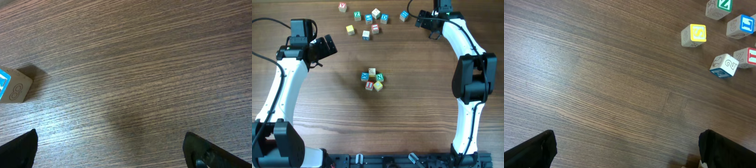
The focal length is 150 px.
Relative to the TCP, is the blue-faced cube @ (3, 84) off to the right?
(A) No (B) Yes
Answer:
(A) No
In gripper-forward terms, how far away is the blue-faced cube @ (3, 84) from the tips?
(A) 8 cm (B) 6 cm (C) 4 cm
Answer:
(B) 6 cm
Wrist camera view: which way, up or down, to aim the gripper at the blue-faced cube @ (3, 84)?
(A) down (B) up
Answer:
(B) up
